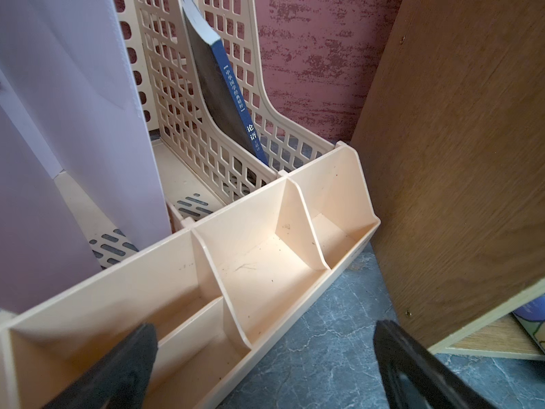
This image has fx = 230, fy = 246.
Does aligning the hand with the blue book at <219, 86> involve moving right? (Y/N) N.
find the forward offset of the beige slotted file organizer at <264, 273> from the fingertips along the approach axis Around 7.9 centimetres to go.
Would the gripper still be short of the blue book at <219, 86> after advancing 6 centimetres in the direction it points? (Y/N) Y.
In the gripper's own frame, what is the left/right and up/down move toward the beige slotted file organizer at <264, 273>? It's 0.1 centimetres left and 4.3 centimetres down.
